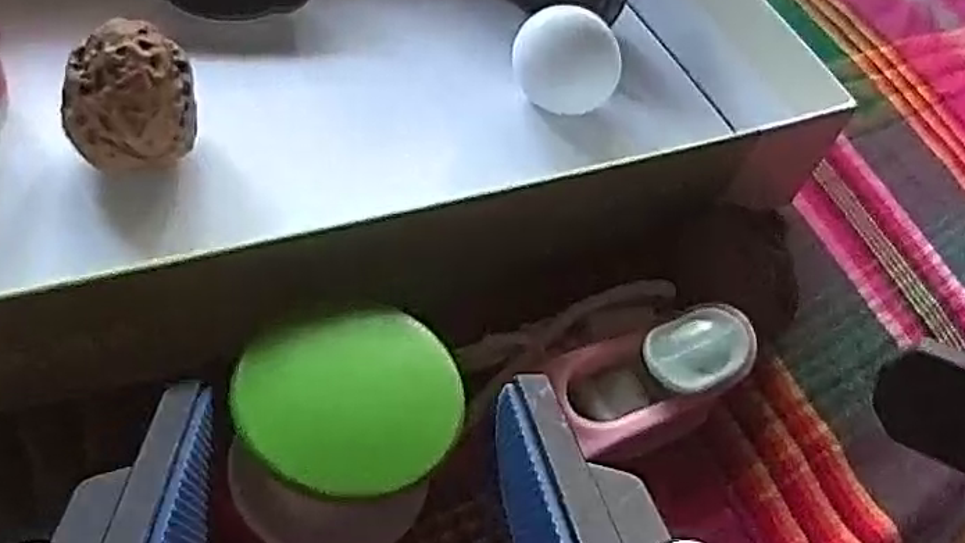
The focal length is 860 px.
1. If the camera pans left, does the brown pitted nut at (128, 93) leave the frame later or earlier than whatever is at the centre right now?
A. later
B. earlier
A.
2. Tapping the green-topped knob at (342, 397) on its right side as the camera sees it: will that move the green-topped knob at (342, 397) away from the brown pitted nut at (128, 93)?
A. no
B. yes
A.
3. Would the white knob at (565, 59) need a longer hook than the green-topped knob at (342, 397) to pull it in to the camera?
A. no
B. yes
B.
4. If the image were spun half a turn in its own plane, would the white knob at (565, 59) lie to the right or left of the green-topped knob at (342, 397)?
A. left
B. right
A.
